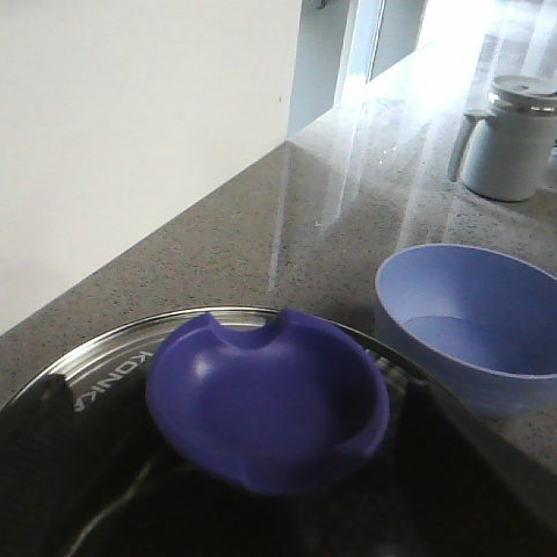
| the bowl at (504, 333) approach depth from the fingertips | 30.8 cm |
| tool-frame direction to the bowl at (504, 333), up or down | down |
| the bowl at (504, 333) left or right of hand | right |
